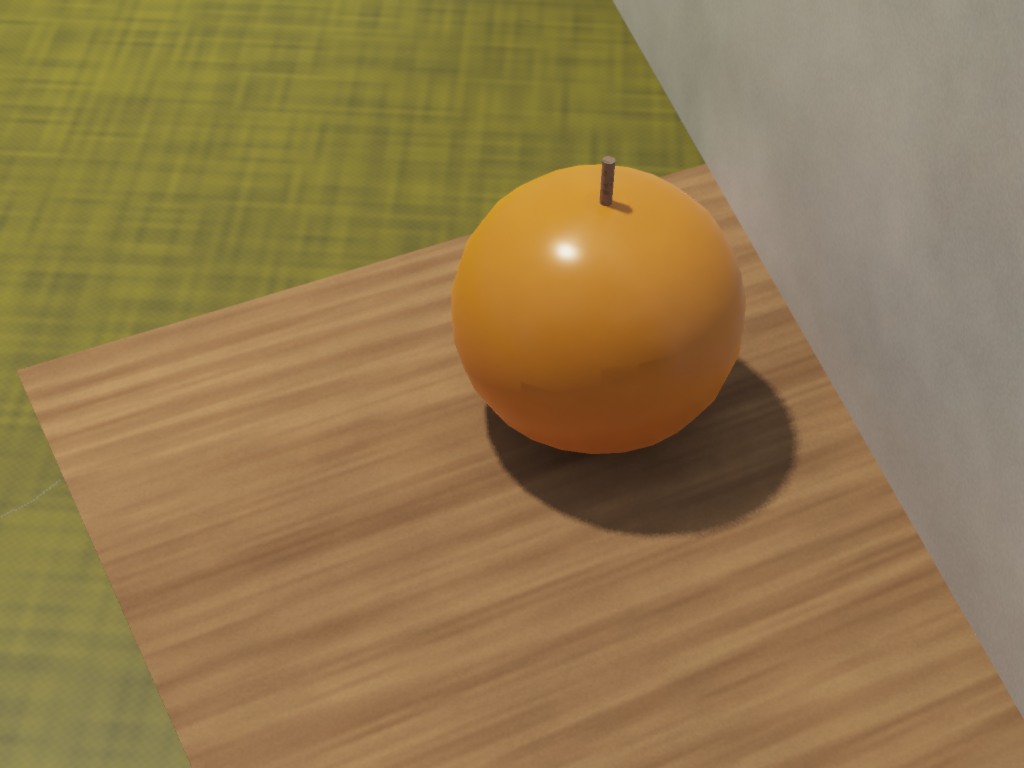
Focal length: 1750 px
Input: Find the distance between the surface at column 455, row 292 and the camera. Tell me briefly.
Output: About 35.4 cm from the camera.
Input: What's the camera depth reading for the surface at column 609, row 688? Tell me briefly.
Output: Somewhere near 32.6 cm.
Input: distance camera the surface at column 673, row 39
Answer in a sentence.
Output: The camera is 45.3 cm from the surface at column 673, row 39.
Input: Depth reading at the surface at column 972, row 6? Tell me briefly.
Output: 29.8 cm.
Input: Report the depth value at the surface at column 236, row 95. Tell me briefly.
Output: Depth: 46.2 cm.
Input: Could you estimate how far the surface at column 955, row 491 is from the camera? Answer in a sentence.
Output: Its depth is about 33.5 cm.
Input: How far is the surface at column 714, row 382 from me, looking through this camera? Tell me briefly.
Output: 34.8 cm, roughly.
